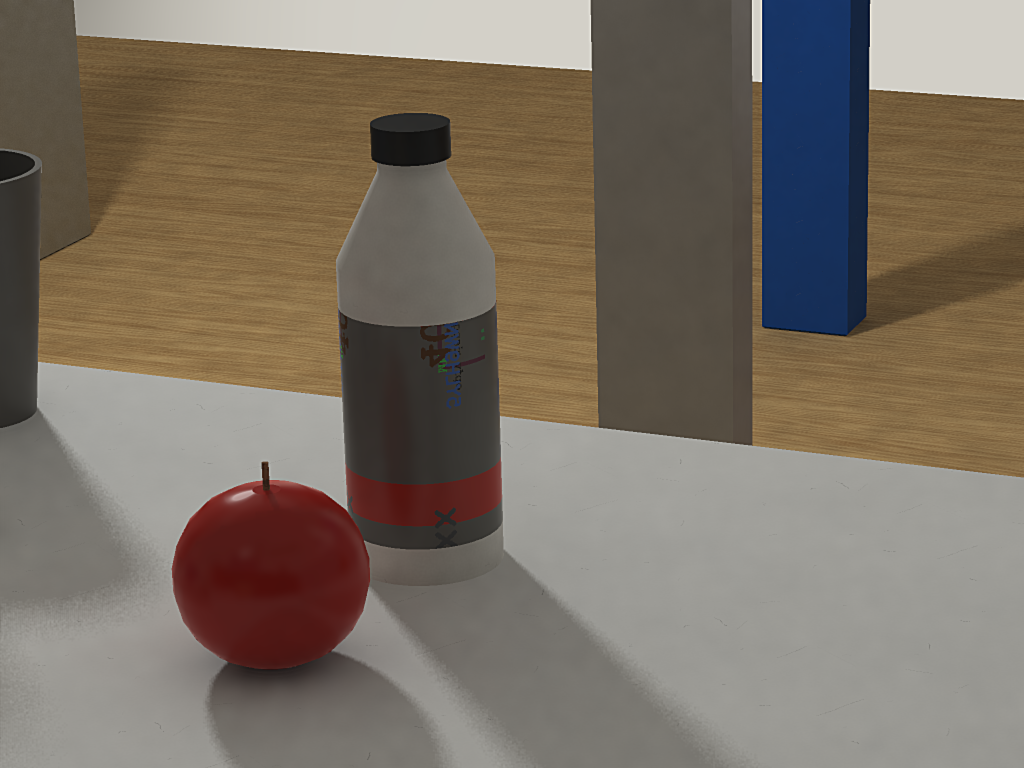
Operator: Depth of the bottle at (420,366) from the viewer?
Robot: approximately 110.7 centimetres
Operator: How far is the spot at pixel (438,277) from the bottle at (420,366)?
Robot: approximately 3.5 centimetres
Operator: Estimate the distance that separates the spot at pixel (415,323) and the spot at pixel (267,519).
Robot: approximately 10.7 centimetres
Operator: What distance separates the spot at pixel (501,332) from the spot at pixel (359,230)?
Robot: approximately 328.1 centimetres
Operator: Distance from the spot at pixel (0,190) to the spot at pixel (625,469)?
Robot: approximately 29.5 centimetres
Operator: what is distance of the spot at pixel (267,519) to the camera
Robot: approximately 103.8 centimetres
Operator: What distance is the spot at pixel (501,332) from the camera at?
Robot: approximately 439.0 centimetres
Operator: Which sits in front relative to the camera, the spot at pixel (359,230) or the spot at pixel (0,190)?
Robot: the spot at pixel (359,230)
